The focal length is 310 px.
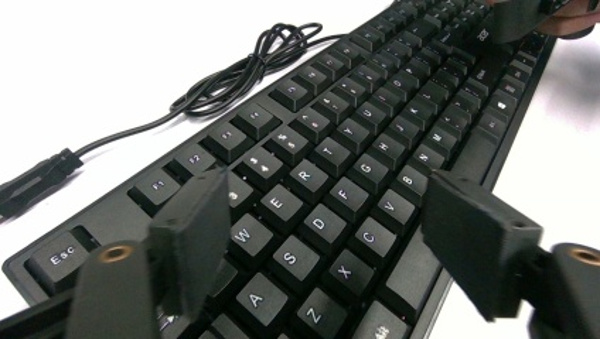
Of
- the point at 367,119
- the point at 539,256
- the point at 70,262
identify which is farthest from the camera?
the point at 367,119

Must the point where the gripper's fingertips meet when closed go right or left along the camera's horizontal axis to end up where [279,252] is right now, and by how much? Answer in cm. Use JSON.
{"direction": "left", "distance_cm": 1.7}

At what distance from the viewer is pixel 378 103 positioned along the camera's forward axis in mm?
177

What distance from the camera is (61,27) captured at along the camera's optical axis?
21.1 cm

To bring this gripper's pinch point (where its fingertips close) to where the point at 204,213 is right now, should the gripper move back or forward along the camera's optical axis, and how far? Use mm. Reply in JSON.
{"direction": "back", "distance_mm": 41}

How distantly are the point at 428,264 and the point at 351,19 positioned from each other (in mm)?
227

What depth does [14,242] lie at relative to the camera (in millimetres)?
123

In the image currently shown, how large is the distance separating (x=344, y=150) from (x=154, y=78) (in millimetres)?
130

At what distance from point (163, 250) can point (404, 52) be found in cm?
20.3

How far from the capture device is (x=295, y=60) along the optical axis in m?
0.221

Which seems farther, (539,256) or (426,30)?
(426,30)

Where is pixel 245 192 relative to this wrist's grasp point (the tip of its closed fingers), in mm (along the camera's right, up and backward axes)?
(-32, -2, -14)

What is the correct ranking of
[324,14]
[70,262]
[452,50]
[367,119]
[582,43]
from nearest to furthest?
[70,262] → [367,119] → [452,50] → [324,14] → [582,43]

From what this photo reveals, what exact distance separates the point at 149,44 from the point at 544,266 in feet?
0.792

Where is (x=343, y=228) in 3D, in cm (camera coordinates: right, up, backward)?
(1.7, -2.4, -12.5)

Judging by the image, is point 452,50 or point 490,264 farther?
point 452,50

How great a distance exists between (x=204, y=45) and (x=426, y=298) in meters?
0.209

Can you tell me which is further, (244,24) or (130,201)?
(244,24)

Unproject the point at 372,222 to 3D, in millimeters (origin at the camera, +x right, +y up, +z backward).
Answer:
(31, -22, -129)

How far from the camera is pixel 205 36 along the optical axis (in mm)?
228

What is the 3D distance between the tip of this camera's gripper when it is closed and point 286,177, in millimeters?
29

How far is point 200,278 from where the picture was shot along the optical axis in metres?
0.070

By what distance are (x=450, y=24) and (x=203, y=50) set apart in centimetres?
19.8

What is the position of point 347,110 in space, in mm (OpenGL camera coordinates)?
(26, 32, -169)

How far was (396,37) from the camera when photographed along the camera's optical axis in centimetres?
22.6

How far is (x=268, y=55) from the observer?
211 millimetres

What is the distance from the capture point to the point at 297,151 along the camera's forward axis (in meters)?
0.144
